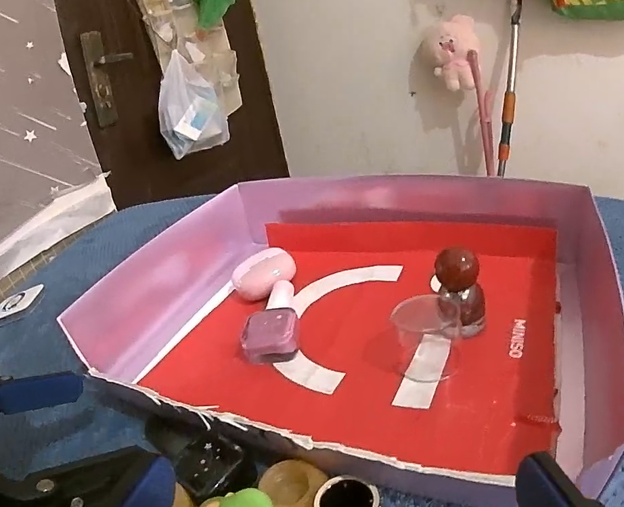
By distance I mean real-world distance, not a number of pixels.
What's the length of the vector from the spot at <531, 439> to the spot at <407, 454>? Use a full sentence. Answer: The direct distance between the spot at <531, 439> and the spot at <407, 454> works out to 5.9 cm.
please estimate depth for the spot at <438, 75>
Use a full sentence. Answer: The spot at <438, 75> appears at a camera distance of 114.4 cm.
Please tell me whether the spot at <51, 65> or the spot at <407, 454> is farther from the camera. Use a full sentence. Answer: Of the two, the spot at <51, 65> and the spot at <407, 454>, the farther is the spot at <51, 65>.
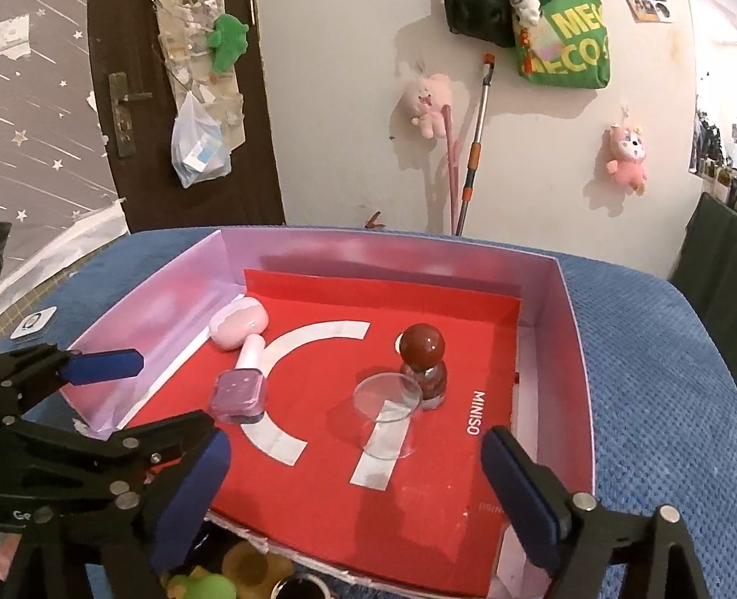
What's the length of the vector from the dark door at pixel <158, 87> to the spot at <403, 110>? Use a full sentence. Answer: The direct distance between the dark door at pixel <158, 87> and the spot at <403, 110> works out to 85.2 cm.
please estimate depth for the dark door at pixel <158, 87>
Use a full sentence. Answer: The dark door at pixel <158, 87> appears at a camera distance of 73.9 cm.
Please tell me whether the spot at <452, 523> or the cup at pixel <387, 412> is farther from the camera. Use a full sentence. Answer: Of the two, the spot at <452, 523> and the cup at pixel <387, 412>, the farther is the cup at pixel <387, 412>.
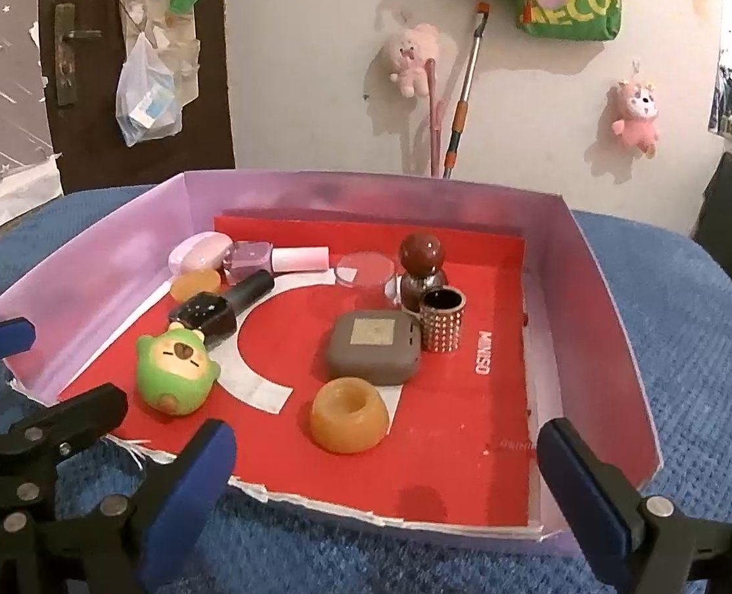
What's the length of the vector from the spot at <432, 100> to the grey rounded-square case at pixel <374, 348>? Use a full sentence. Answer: The direct distance between the spot at <432, 100> and the grey rounded-square case at pixel <374, 348> works out to 113.5 cm.
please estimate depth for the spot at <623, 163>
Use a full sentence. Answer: The spot at <623, 163> appears at a camera distance of 111.4 cm.
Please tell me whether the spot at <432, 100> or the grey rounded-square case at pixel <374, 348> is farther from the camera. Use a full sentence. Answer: Of the two, the spot at <432, 100> and the grey rounded-square case at pixel <374, 348>, the farther is the spot at <432, 100>.
